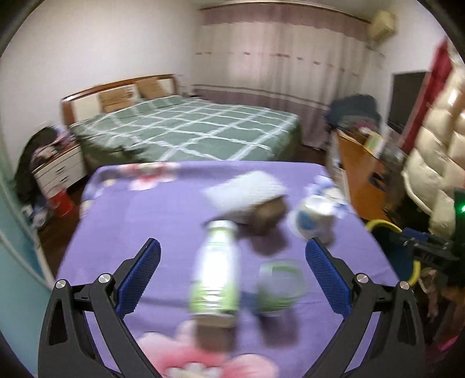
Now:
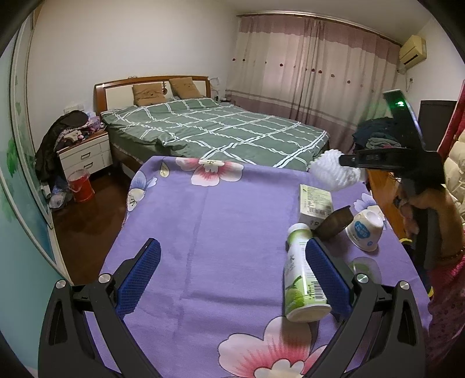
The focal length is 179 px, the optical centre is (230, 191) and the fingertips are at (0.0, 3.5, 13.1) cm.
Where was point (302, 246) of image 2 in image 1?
[213, 246]
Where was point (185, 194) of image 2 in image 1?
[122, 201]
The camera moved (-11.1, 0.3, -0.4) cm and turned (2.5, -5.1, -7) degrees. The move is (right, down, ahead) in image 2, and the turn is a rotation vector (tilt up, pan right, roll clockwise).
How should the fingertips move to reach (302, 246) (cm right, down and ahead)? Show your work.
Same point in image 1: (213, 246)
Lens distortion: too large to triangulate
Depth ~ 21.8 cm
Right of the camera ~ 9.6 cm
Down from the camera ~ 7.3 cm
From the fingertips = (right, down, depth) - fingertips = (9.6, 7.3, 21.8) - (0.0, 3.5, 13.1) = (9.6, 3.8, 8.7) cm
Would the fingertips close on that exact spot? no
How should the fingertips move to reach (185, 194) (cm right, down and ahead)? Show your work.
Same point in image 1: (122, 201)
Lens distortion: too large to triangulate
Depth ~ 36.0 cm
Right of the camera ~ -9.3 cm
Down from the camera ~ 0.7 cm
From the fingertips = (right, down, depth) - fingertips = (-9.3, 0.7, 36.0) - (0.0, 3.5, 13.1) = (-9.3, -2.8, 22.9) cm
Would the fingertips close on that exact spot? no
